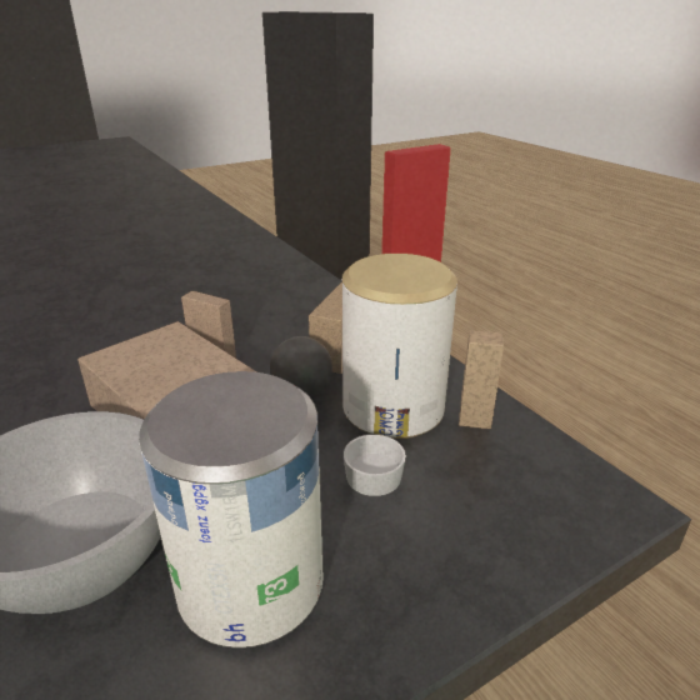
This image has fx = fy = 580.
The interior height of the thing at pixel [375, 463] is 0.5 inches.
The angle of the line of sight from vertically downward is 59 deg.
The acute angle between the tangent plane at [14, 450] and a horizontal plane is 82 deg.
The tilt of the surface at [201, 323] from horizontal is 90 deg.
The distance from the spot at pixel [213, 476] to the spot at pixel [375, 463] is 6.9 inches.
